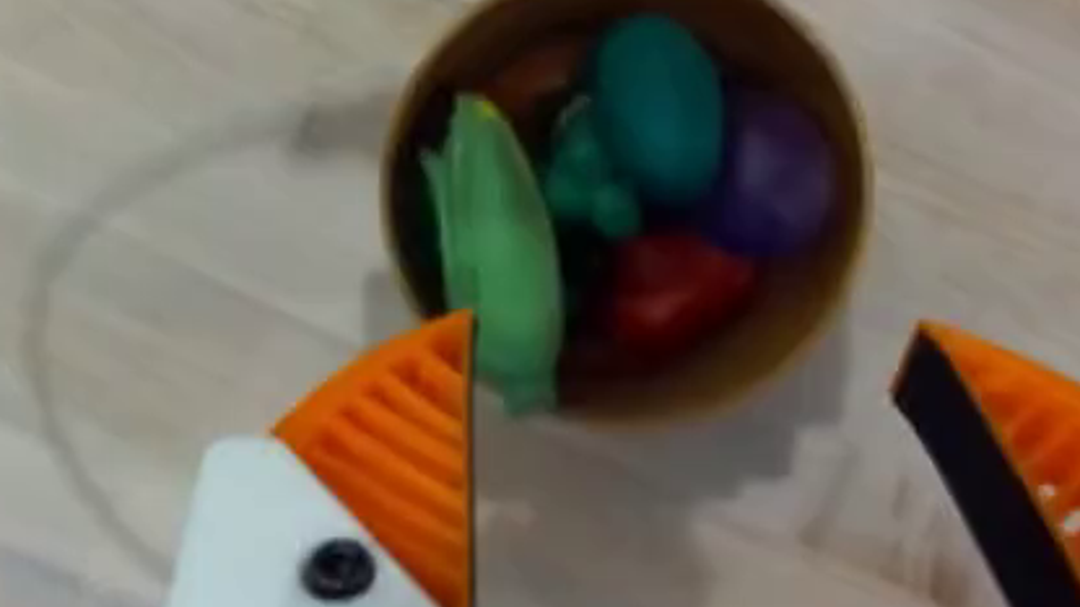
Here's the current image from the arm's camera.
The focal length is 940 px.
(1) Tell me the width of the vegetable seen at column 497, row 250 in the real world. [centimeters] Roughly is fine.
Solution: 4
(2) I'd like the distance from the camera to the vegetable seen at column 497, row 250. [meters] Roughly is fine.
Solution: 0.28
